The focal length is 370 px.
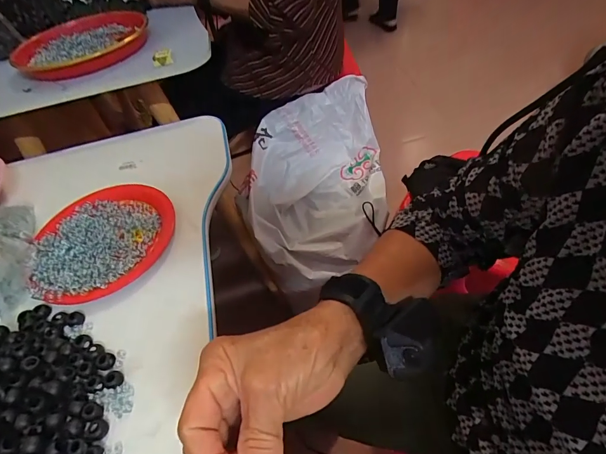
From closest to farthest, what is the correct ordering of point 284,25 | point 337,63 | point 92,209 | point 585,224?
point 585,224
point 92,209
point 284,25
point 337,63

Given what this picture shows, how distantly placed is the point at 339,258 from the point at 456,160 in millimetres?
328

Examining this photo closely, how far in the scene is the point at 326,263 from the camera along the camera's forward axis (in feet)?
2.789

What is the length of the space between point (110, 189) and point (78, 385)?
25.3 cm

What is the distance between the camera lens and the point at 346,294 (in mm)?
252

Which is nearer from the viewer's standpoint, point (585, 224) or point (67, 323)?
point (585, 224)

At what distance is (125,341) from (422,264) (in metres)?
0.285

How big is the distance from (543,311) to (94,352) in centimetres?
37.2

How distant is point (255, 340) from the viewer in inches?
8.78

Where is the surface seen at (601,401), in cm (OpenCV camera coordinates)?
(17.1, 10.0, 20.2)

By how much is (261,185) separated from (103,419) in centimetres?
64.1

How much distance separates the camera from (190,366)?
0.330m

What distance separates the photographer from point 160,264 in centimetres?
41.5

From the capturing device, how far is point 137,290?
0.389m

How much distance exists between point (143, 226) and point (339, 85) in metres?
0.652

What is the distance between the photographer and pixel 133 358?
13.58 inches

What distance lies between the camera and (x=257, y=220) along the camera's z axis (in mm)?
844

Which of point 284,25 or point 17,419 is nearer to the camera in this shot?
point 17,419

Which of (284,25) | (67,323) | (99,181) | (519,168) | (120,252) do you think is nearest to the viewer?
(519,168)

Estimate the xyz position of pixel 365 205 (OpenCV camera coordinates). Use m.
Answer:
(0.141, -0.048, 0.815)

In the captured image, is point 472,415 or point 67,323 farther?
point 67,323

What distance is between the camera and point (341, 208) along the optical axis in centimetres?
90.2

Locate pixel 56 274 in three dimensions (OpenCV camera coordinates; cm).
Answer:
(-26.0, 5.1, 40.0)
